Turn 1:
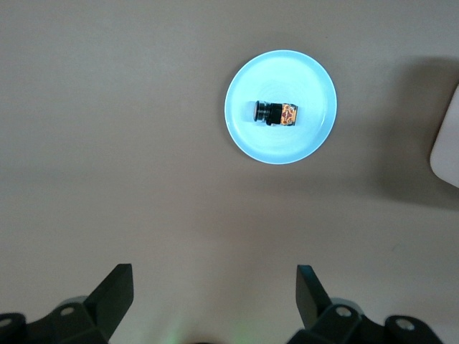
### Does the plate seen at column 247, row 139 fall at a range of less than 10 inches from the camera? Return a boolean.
false

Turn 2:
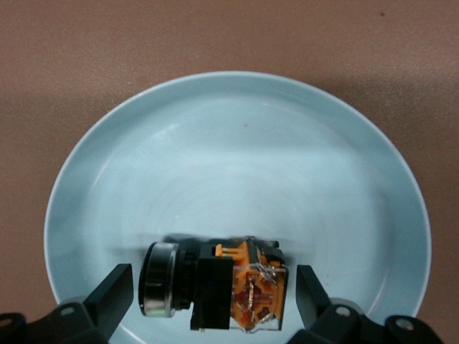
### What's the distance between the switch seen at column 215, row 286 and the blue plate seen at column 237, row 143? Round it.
3 inches

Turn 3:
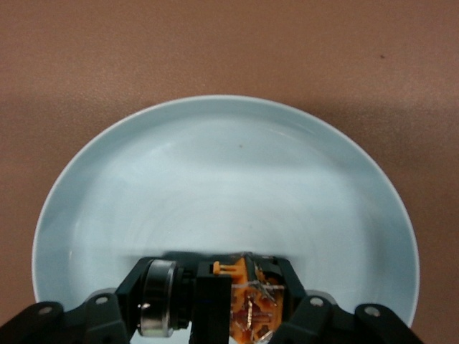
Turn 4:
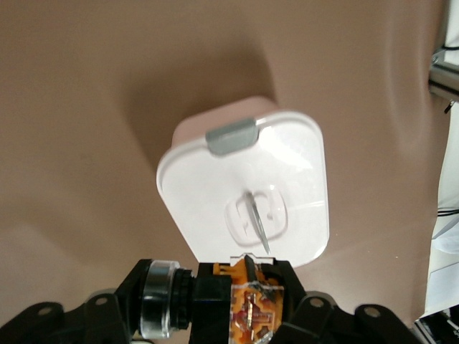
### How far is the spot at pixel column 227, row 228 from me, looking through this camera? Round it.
18 inches

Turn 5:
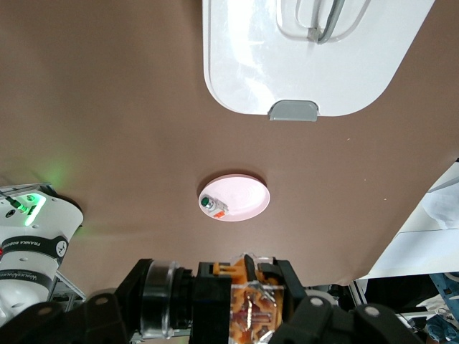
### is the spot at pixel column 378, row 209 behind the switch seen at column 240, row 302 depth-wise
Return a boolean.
true

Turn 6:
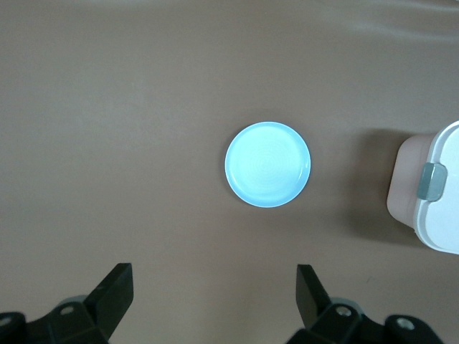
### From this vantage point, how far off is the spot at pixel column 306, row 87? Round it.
24 inches

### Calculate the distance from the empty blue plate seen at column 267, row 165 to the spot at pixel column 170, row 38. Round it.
13 inches

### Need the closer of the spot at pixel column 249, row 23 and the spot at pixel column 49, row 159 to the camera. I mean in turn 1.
the spot at pixel column 249, row 23

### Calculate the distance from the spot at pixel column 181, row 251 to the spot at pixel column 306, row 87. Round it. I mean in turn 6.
18 inches

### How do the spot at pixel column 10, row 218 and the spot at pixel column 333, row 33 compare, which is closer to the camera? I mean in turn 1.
the spot at pixel column 333, row 33

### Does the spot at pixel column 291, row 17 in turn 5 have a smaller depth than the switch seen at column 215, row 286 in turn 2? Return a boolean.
false

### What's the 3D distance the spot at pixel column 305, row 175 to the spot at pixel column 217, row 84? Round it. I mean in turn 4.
8 inches

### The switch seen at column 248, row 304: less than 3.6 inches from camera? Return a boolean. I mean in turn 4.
false

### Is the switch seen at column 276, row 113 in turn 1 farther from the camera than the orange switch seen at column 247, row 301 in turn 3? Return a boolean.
true

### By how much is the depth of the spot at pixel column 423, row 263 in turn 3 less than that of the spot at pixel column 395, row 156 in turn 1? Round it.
14 inches

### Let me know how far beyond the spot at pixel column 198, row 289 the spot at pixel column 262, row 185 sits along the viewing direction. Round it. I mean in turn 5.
22 inches

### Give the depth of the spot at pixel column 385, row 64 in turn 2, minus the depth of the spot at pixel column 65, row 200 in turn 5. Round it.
-22 inches

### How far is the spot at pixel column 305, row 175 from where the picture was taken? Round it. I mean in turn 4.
16 inches

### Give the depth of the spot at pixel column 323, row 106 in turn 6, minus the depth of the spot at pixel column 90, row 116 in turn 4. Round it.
6 inches

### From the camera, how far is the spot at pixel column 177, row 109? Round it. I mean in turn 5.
21 inches

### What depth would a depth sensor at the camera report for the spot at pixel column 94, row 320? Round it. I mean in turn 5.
4 inches

